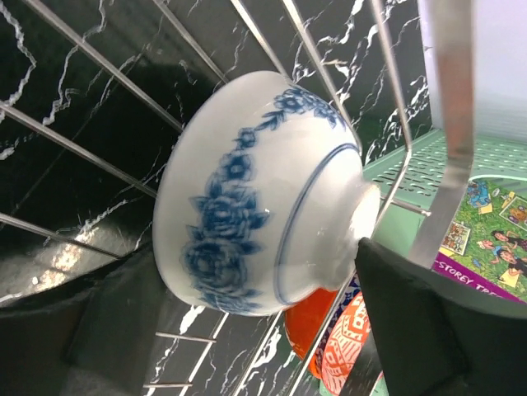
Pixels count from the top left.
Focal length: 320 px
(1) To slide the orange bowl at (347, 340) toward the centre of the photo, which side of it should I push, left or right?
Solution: Right
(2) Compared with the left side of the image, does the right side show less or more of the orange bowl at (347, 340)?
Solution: More
